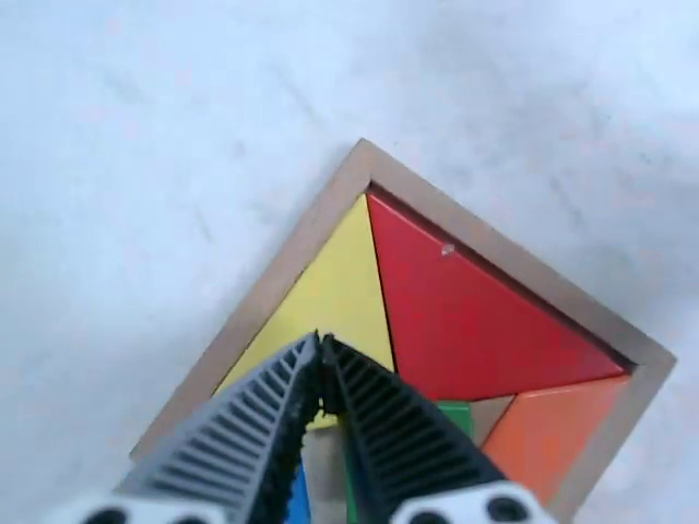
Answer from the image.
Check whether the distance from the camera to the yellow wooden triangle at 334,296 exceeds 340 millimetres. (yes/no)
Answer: no
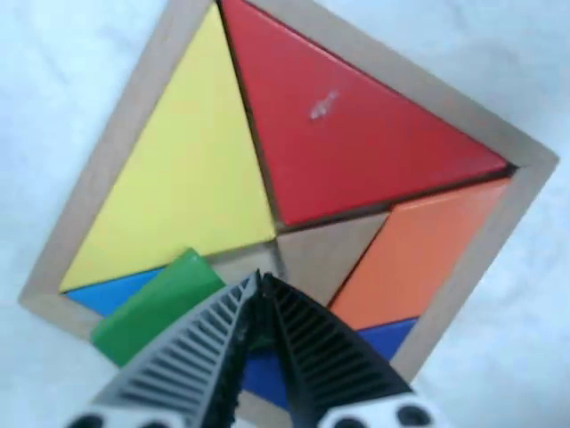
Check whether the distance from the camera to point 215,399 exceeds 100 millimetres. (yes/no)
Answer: no
